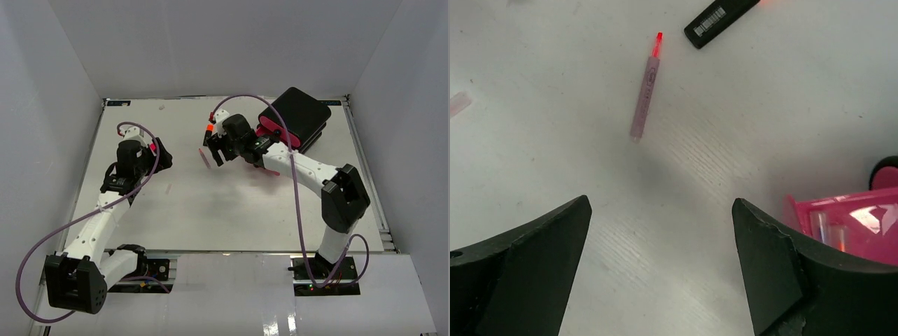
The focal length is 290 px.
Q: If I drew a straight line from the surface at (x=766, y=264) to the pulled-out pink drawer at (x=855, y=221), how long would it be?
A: 6.2 in.
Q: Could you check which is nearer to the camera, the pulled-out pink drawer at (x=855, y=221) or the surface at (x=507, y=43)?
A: The pulled-out pink drawer at (x=855, y=221).
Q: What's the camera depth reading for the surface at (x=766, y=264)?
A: 3.8 in.
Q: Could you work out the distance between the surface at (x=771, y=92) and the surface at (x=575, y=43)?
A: 7.6 in.
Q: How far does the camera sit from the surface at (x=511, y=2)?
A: 10.9 in.
